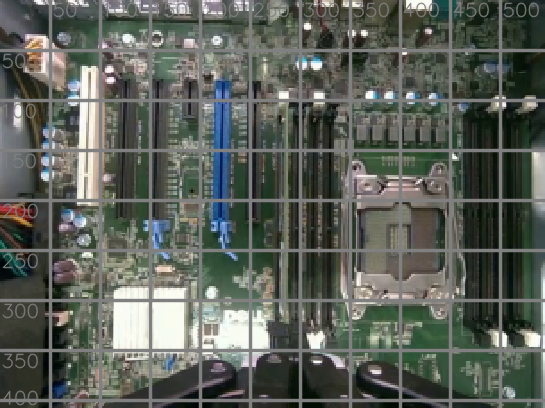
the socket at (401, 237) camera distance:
222 millimeters.
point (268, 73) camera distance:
226 millimeters.
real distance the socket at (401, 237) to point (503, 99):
108 millimeters.
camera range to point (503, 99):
210 millimeters.
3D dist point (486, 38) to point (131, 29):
245 millimeters.
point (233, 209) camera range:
222 millimeters.
